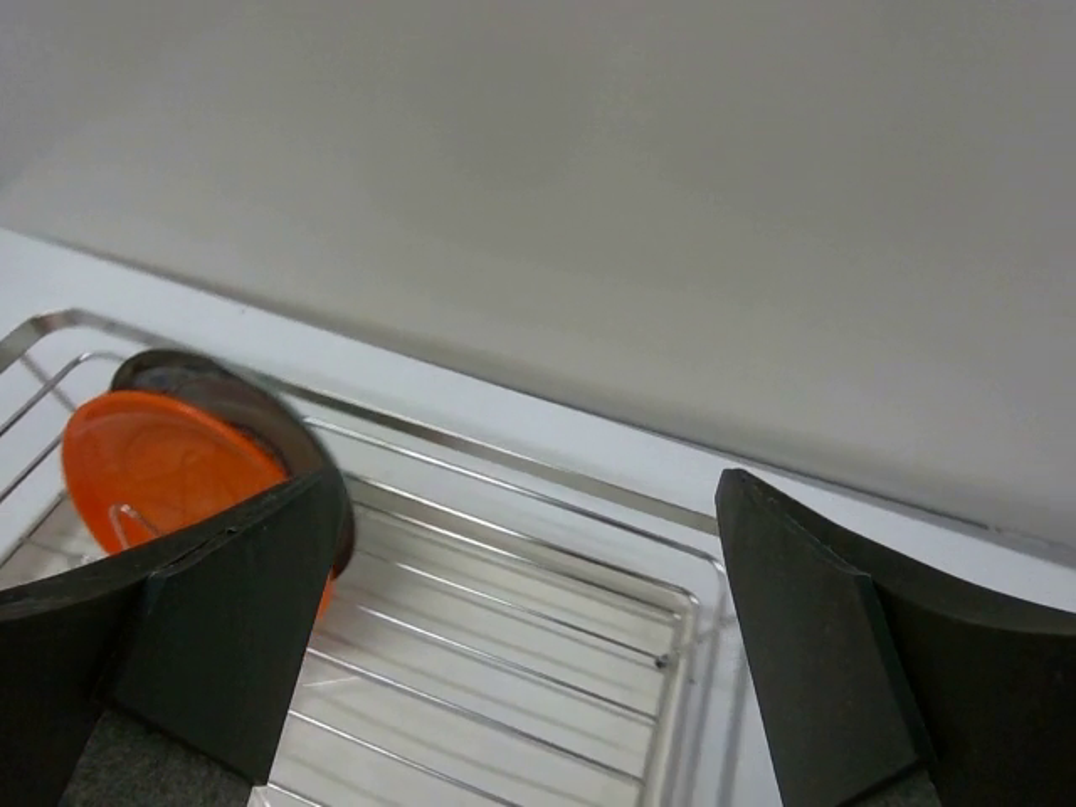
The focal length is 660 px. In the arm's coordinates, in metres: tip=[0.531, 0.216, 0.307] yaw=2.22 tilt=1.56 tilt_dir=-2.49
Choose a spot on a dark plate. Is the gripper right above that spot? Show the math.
Dark plate: at (195, 379)
Where the gripper would land: (514, 745)
Error right in the picture ≈ -0.150 m
Error up in the picture ≈ 0.111 m
Picture right, in the arm's axes = (cos(yaw), sin(yaw)) = (cos(2.22), sin(2.22)) = (-0.605, 0.797)
Picture up, in the arm's axes = (-sin(yaw), cos(yaw)) = (-0.797, -0.605)
Move = error right × picture right + error up × picture up = -0.150 × (-0.605, 0.797) + 0.111 × (-0.797, -0.605) = (0.002, -0.187) m
New position = tip + move = (0.531, 0.216) + (0.002, -0.187) = (0.533, 0.029) m
Length of the move = √(0.002² + (-0.187)²) = 0.187 m
Lined up (within 0.02 m)? 0.187 ≥ 0.02, so no
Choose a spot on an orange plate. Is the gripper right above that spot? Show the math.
Orange plate: at (155, 466)
Where the gripper would land: (514, 745)
Error right in the picture ≈ -0.177 m
Error up in the picture ≈ 0.091 m
Picture right, in the arm's axes = (cos(yaw), sin(yaw)) = (cos(2.22), sin(2.22)) = (-0.605, 0.797)
Picture up, in the arm's axes = (-sin(yaw), cos(yaw)) = (-0.797, -0.605)
Move = error right × picture right + error up × picture up = -0.177 × (-0.605, 0.797) + 0.091 × (-0.797, -0.605) = (0.035, -0.196) m
New position = tip + move = (0.531, 0.216) + (0.035, -0.196) = (0.566, 0.020) m
Length of the move = √(0.035² + (-0.196)²) = 0.199 m
Lined up (within 0.02 m)? 0.199 ≥ 0.02, so no
